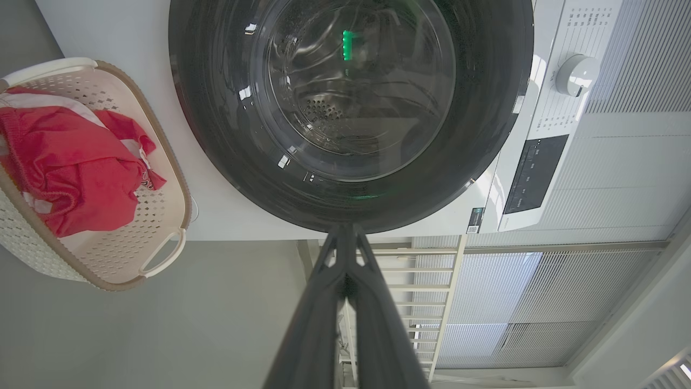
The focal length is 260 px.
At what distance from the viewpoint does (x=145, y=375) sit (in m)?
0.554

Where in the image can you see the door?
(227, 135)

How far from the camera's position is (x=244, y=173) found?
1.451 feet

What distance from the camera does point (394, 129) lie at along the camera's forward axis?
0.461 meters

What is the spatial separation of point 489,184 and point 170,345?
832mm

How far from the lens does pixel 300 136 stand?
0.477 m

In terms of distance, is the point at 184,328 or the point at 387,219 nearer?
the point at 387,219

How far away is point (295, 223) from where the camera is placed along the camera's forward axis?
485mm

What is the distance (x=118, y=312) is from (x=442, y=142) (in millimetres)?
689

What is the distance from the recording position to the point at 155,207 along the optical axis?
488 mm

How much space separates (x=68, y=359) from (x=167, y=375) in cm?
28.9

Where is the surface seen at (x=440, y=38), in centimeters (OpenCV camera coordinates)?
(13.3, -23.6, 36.1)

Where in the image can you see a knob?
(577,76)

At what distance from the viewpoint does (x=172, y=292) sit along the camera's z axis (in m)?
0.644

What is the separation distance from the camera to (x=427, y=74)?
0.401 meters

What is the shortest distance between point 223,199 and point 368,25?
391 millimetres

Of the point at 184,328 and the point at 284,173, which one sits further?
the point at 184,328

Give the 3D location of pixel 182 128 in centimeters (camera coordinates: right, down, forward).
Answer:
(-28.4, -13.2, 44.3)

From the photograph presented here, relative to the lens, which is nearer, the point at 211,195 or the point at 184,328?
the point at 211,195
